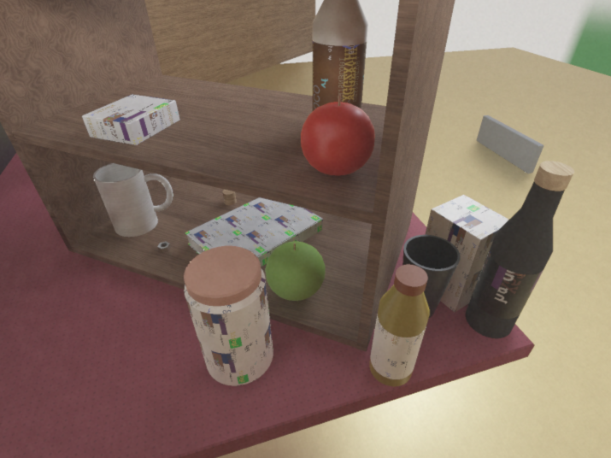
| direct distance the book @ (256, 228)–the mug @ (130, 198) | 202 mm |
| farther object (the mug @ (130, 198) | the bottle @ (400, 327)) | The mug |
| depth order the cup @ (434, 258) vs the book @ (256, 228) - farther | The book |
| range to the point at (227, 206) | 702 mm |
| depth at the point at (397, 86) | 268 mm |
